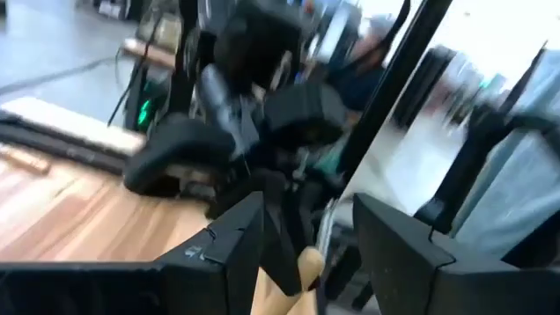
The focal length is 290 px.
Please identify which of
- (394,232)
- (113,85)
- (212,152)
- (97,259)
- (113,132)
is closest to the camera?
(394,232)

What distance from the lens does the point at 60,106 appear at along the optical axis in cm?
219.2

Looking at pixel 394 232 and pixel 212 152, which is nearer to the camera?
pixel 394 232

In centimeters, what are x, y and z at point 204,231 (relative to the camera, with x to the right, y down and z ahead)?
(-1.9, 1.9, 7.1)

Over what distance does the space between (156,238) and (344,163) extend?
378 mm

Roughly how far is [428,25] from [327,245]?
0.445 meters

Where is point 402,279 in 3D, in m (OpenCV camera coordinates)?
(0.030, 0.030, 0.070)

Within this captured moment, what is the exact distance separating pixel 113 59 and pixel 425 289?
4.186 meters

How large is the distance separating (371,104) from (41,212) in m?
0.591

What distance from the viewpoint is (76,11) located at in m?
4.387

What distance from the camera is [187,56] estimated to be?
0.939 feet

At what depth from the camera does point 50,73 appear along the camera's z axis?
257.6 centimetres

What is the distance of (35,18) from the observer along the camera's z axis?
356.2 centimetres

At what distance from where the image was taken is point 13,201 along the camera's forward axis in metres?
0.464

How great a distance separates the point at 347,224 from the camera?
2.149 ft

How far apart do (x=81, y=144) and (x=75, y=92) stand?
7.647 ft

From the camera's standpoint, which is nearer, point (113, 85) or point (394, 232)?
point (394, 232)

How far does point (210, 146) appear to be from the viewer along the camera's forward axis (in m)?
0.159

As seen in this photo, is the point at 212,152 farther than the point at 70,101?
No

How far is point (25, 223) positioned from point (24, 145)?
0.218 m

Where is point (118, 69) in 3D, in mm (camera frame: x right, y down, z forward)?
(-1857, -1018, 3269)

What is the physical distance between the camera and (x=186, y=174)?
0.169 metres

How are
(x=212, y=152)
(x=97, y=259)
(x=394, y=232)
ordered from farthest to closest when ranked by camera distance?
(x=97, y=259), (x=212, y=152), (x=394, y=232)
